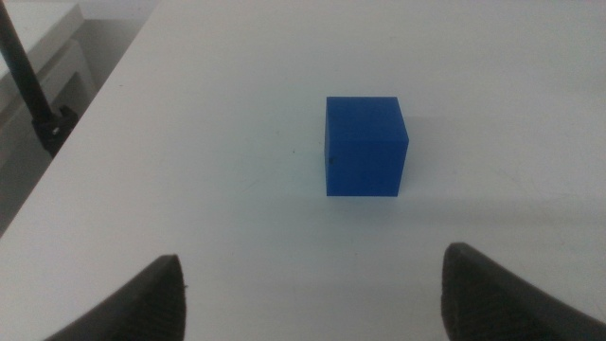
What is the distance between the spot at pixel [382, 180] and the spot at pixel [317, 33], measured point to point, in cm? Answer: 26.1 centimetres
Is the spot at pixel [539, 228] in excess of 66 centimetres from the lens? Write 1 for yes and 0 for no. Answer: 0
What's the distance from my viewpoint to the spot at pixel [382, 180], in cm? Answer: 27.8 centimetres
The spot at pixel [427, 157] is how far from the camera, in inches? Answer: 12.6 inches
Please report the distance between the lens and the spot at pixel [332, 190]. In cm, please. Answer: 28.8 centimetres
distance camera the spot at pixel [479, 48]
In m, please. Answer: 0.447 metres
